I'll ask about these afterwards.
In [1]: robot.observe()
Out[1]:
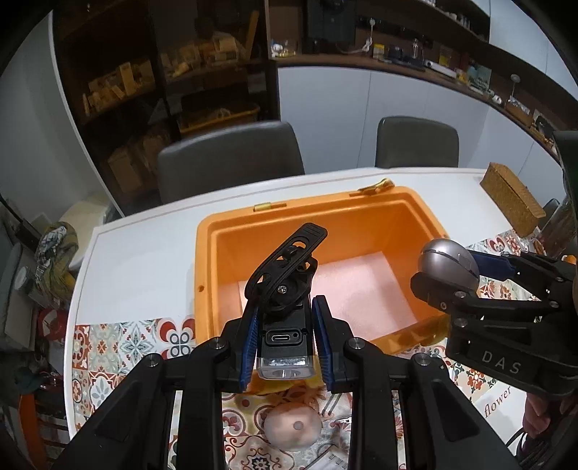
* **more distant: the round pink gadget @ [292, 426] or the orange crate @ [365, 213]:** orange crate
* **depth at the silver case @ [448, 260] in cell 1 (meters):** 0.122
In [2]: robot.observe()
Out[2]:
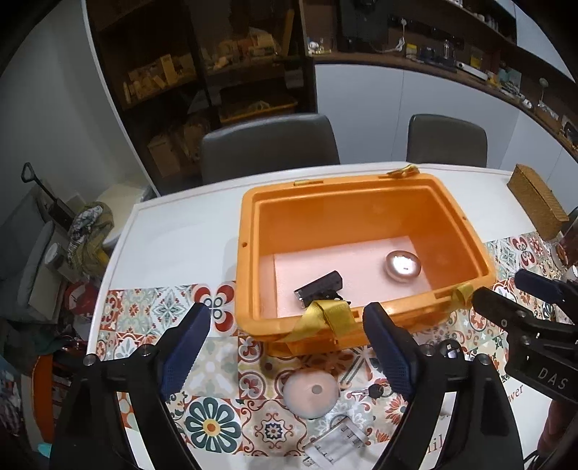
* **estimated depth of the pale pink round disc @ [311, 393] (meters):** 0.228
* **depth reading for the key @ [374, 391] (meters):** 0.238
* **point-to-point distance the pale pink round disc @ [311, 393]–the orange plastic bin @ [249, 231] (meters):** 0.210
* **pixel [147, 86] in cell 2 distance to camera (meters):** 0.644
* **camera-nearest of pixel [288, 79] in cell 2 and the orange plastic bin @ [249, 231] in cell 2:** orange plastic bin @ [249, 231] in cell 2
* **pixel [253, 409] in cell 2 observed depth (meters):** 0.246
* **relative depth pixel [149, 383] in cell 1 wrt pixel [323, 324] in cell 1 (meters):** -0.039
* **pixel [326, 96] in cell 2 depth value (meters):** 0.699
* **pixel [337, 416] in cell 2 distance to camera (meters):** 0.228
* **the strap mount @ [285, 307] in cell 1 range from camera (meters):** 0.097
